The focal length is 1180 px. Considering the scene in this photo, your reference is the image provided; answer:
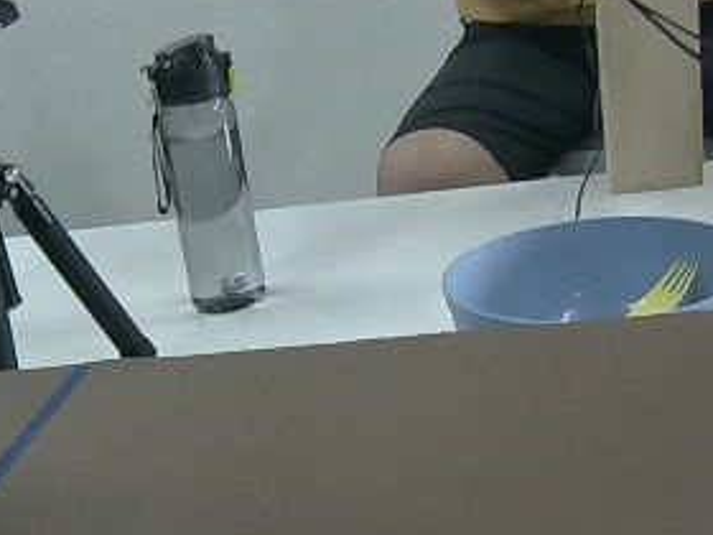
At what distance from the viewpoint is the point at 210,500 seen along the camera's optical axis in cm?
51.4

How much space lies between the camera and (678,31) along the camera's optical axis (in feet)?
3.779

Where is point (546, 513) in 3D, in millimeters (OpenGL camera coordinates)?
(75, -97, -464)

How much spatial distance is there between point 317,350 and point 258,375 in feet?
0.132

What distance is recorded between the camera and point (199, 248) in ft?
3.369

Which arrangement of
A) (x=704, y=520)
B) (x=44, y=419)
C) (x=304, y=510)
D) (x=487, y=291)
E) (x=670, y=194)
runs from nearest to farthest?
(x=704, y=520) → (x=304, y=510) → (x=44, y=419) → (x=487, y=291) → (x=670, y=194)

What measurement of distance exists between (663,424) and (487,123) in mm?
924

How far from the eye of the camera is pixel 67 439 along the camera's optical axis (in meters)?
0.596

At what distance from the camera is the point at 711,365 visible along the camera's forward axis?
22.37 inches

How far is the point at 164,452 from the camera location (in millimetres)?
565

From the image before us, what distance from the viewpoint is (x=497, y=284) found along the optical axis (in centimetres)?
79.0

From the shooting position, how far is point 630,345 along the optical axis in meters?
0.605

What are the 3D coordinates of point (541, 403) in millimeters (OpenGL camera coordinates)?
(87, -64, -557)

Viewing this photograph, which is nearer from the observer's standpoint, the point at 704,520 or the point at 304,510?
the point at 704,520

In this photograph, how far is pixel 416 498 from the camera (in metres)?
0.491

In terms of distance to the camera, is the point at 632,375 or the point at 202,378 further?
the point at 202,378

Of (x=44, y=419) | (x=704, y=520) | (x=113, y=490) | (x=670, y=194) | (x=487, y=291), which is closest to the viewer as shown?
(x=704, y=520)

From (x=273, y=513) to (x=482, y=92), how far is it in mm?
1021

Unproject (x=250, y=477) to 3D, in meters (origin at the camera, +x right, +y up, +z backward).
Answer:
(-0.047, -0.094, -0.527)

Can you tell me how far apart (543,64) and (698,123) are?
0.353 meters

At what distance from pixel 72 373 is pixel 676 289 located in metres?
0.393

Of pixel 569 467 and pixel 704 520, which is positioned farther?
pixel 569 467

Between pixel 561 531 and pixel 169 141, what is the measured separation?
0.629m
